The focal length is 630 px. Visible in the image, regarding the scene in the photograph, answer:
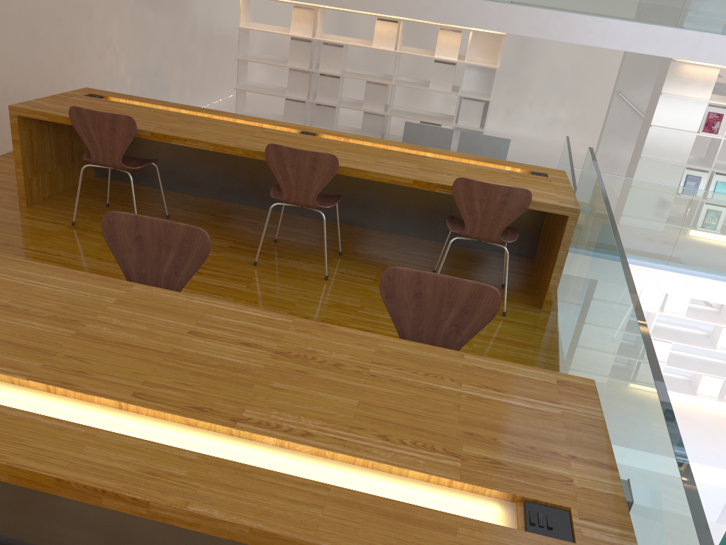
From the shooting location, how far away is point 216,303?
1.84m

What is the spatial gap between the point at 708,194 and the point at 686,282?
2.72ft

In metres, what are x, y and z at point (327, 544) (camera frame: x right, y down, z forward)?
(-0.06, 0.48, 1.12)

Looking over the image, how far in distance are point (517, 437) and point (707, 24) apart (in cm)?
501

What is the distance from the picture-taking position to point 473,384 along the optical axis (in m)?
1.63

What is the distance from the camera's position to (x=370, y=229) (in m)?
4.21

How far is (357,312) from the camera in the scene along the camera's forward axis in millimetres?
3153

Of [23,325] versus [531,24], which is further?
[531,24]

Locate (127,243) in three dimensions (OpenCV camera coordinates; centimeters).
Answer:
(-81, -10, 216)

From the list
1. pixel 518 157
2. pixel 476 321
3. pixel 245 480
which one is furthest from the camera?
pixel 518 157

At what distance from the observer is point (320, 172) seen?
3204mm

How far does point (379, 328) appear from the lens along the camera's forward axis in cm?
304

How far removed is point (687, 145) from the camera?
652 cm

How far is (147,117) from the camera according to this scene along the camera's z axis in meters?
3.70

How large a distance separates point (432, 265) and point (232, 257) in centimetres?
119

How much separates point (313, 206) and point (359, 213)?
886mm

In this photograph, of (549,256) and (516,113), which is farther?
(516,113)

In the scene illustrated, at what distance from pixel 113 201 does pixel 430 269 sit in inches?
82.2

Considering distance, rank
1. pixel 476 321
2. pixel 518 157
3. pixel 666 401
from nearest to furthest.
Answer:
1. pixel 666 401
2. pixel 476 321
3. pixel 518 157

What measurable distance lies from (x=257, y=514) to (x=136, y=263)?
1.27m

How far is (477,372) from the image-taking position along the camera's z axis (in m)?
1.69

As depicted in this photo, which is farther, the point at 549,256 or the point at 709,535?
the point at 549,256

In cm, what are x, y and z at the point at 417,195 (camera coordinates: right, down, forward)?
(35, -50, 406)
